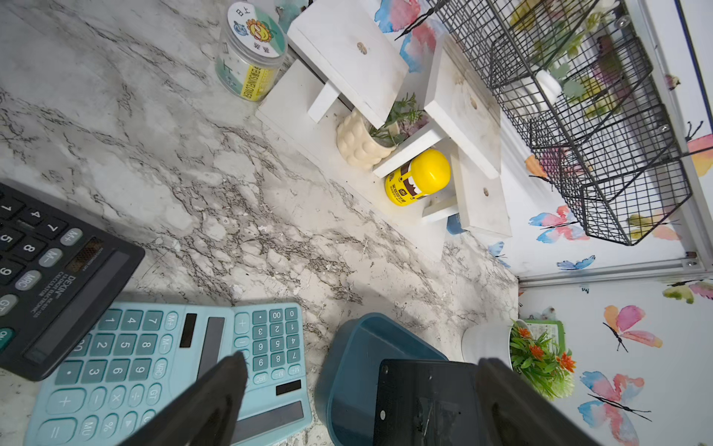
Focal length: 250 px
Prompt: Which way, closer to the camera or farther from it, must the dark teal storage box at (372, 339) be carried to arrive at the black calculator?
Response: closer

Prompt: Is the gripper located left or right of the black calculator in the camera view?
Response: right

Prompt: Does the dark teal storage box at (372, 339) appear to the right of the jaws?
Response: yep

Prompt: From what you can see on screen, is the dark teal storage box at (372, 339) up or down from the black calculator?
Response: down

